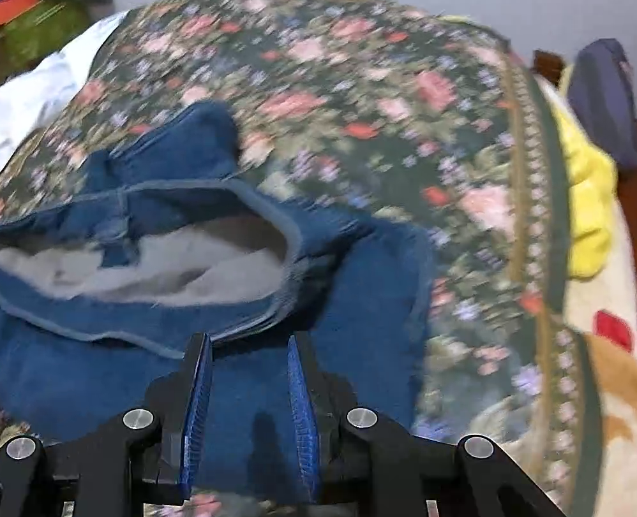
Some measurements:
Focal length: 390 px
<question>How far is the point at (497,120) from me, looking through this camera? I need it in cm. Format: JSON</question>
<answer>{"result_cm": 37.9}</answer>
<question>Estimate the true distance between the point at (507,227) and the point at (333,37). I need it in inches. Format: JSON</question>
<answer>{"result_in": 15.2}</answer>
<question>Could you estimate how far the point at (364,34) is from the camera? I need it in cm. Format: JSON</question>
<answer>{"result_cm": 51.3}</answer>
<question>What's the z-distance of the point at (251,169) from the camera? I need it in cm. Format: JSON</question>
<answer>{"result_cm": 31.3}</answer>
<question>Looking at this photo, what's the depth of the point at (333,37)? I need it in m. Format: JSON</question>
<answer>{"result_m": 0.519}</answer>
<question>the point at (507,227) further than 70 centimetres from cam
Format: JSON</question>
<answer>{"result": false}</answer>
